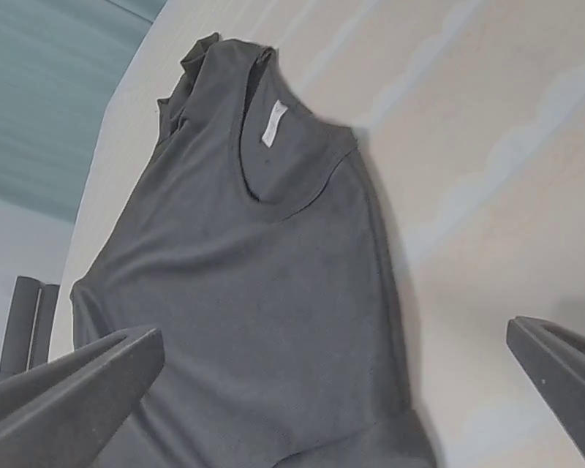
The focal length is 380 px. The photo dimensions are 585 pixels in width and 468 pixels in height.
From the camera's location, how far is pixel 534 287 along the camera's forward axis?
0.12 meters

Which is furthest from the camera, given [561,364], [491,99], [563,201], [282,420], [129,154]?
[129,154]

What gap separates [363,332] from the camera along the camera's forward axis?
169 millimetres

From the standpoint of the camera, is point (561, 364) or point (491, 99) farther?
point (491, 99)

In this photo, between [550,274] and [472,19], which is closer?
[550,274]

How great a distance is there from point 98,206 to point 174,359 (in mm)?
659

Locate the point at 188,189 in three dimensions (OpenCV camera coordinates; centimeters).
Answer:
(-10.1, -4.1, 36.2)

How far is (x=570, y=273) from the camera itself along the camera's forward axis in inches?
4.19

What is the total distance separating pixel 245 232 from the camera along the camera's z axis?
0.867 feet

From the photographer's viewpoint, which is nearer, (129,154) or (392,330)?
(392,330)

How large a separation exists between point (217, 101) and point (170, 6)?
0.97 meters

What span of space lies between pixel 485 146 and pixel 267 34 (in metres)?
0.27

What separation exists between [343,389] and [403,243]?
0.07 metres

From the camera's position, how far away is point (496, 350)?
0.12 m

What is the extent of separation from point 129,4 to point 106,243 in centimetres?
136.0

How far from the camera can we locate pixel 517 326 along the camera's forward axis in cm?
8.9

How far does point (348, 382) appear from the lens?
0.17 m

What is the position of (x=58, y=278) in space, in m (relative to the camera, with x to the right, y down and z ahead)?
(-1.570, 0.357, 2.411)

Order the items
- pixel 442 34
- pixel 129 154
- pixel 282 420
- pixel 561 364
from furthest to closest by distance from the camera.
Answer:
pixel 129 154 > pixel 282 420 > pixel 442 34 > pixel 561 364

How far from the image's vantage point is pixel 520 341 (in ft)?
0.29

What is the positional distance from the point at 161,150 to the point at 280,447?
37.8 cm

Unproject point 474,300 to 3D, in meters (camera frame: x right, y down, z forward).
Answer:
(0.066, 0.027, 0.133)

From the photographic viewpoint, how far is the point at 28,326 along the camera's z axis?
6.844ft
